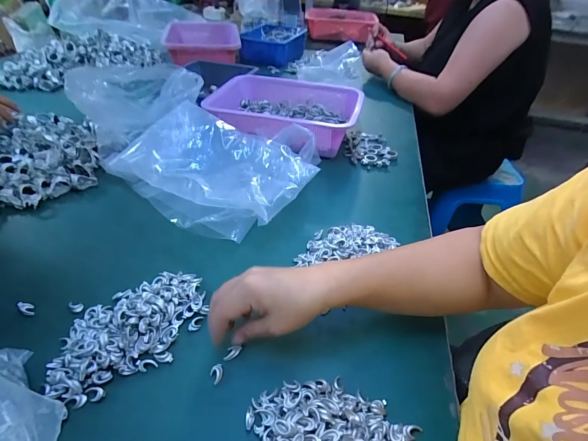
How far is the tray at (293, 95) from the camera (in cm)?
69.6
